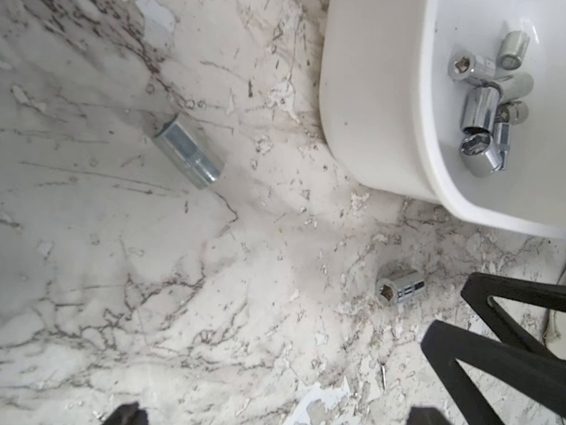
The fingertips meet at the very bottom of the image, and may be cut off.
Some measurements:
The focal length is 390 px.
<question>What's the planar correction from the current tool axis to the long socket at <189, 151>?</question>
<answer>left: 3.0 cm, up: 4.3 cm</answer>
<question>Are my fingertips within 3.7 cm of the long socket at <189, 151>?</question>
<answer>no</answer>
